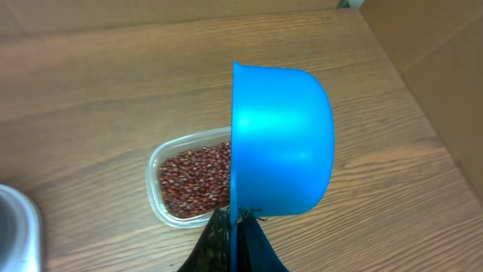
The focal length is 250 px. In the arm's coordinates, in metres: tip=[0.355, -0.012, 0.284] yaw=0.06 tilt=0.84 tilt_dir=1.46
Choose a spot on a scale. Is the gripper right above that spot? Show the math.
Scale: at (20, 223)
Where the gripper would land: (202, 233)
Error right in the picture: about -0.216 m
Error up in the picture: about 0.008 m
Picture right, in the arm's axes = (cos(yaw), sin(yaw)) = (cos(0.06), sin(0.06)) = (0.998, 0.060)
Picture up, in the arm's axes = (-sin(yaw), cos(yaw)) = (-0.060, 0.998)
Move = error right * picture right + error up * picture up = -0.216 * (0.998, 0.060) + 0.008 * (-0.060, 0.998) = (-0.216, -0.005) m
Goal = tip + move = (0.355, -0.012) + (-0.216, -0.005) = (0.139, -0.017) m
Distance to move = sqrt((-0.216)^2 + (-0.005)^2) = 0.216 m
Lined up (within 0.02 m)? 0.216 >= 0.02, so no
